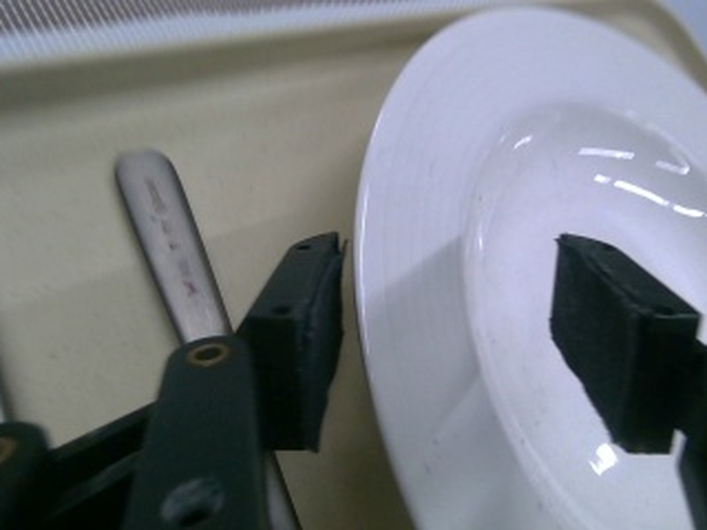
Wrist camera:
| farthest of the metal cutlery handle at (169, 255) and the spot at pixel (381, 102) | The spot at pixel (381, 102) |
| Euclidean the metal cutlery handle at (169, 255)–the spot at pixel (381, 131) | 2.2 inches |
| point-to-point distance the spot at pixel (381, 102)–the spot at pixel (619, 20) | 7.2 inches |
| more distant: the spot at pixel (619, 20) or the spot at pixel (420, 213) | The spot at pixel (619, 20) |
